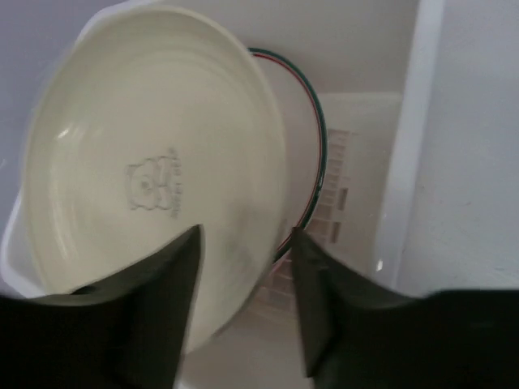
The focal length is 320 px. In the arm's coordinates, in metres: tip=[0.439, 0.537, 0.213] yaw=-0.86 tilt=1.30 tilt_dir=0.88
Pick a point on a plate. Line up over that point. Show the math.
Plate: at (157, 133)
Where the gripper would land: (351, 277)
Offset right in the picture ≈ -0.054 m
Offset up in the picture ≈ 0.065 m
Picture right, in the arm's axes = (cos(yaw), sin(yaw)) = (cos(-0.86), sin(-0.86)) = (0.652, -0.758)
Picture up, in the arm's axes = (-sin(yaw), cos(yaw)) = (0.758, 0.652)
Move = offset right · picture right + offset up · picture up = -0.054 · (0.652, -0.758) + 0.065 · (0.758, 0.652) = (0.014, 0.083) m
Goal = tip + move = (0.439, 0.537) + (0.014, 0.083) = (0.453, 0.620) m
Distance to move = √(0.014² + 0.083²) = 0.084 m
Lined up already (within 0.02 m)? 0.084 ≥ 0.02, so no
